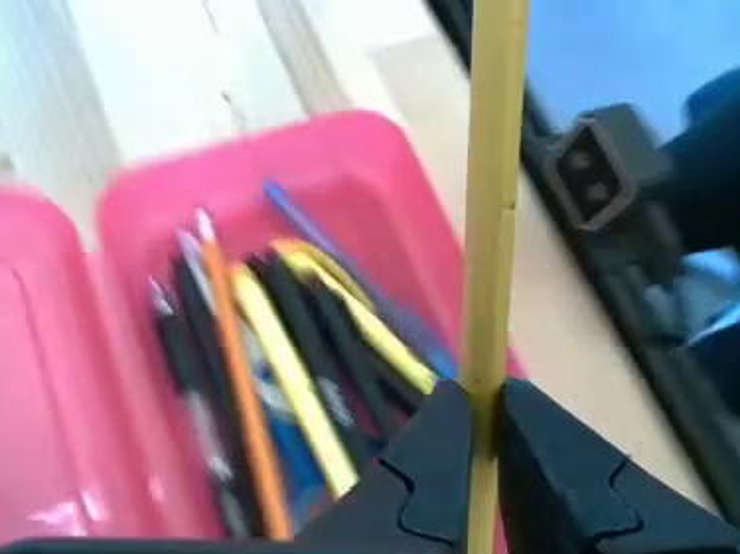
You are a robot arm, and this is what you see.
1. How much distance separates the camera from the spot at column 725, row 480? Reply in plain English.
The spot at column 725, row 480 sits about 11.2 inches away.
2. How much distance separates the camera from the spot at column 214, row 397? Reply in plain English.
The spot at column 214, row 397 sits about 10.4 inches away.
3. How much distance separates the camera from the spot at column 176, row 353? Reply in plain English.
The spot at column 176, row 353 sits about 10.6 inches away.
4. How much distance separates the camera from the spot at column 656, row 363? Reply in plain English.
The spot at column 656, row 363 sits about 11.9 inches away.
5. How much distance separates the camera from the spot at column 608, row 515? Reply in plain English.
The spot at column 608, row 515 sits about 2.3 inches away.
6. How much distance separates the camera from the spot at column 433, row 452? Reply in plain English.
The spot at column 433, row 452 sits about 3.0 inches away.
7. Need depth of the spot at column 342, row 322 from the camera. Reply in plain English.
The depth is 10.7 inches.
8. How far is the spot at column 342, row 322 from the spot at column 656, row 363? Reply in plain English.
approx 6.1 inches
